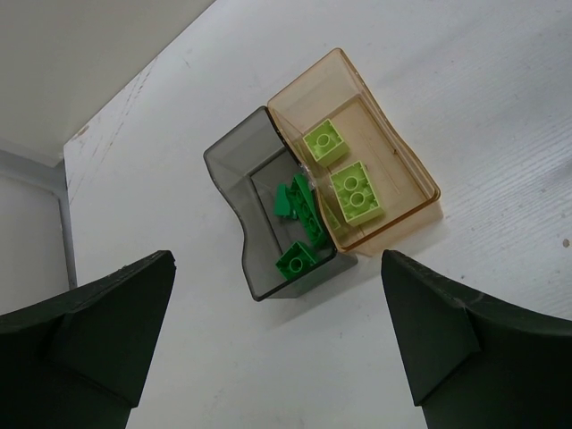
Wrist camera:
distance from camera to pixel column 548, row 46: 273 millimetres
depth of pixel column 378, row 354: 283 millimetres
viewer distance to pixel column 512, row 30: 289 millimetres
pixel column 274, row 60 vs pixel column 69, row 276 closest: pixel column 274, row 60
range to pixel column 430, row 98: 310 millimetres
